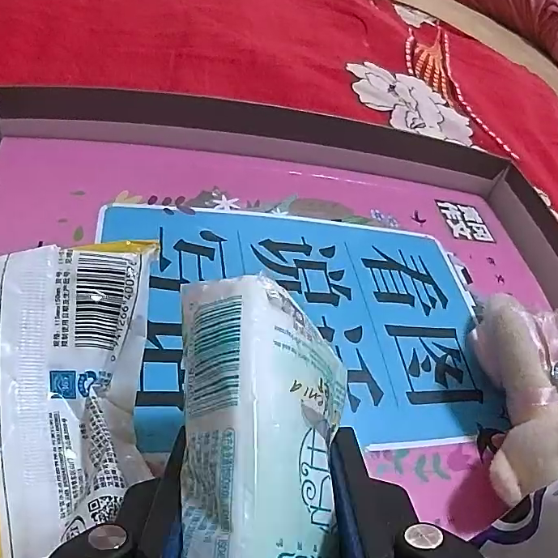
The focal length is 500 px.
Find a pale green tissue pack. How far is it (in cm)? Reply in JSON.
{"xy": [263, 381], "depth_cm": 9.4}
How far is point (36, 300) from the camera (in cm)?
13.6
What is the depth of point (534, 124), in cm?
41.7
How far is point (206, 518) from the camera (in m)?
0.09
